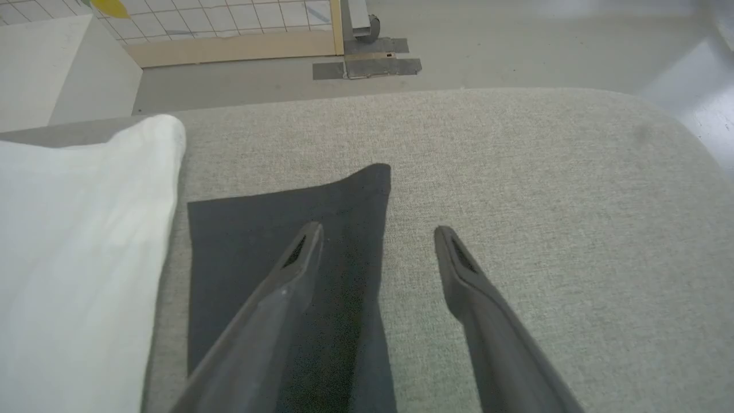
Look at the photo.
what is the distance from camera to the spot at pixel 487,143 minus the distance to the spot at pixel 384,394

6.2 centimetres

What depth would a depth sensor at the camera report for the spot at pixel 407,279?

13.4 centimetres

depth check: the spot at pixel 437,338 vs the spot at pixel 264,130, which is farther

The spot at pixel 264,130

How long would a straight line from the spot at pixel 378,279 to the spot at pixel 487,143 be?

10.8 centimetres

